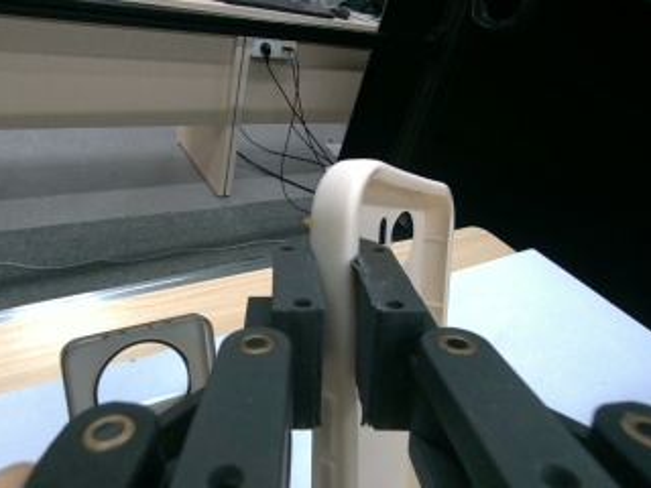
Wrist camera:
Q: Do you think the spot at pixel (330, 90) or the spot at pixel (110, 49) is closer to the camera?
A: the spot at pixel (110, 49)
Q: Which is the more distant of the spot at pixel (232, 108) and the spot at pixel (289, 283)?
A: the spot at pixel (232, 108)
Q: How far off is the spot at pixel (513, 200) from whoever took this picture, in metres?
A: about 1.29 m
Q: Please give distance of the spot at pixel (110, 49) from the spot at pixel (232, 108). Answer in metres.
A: about 0.46 m
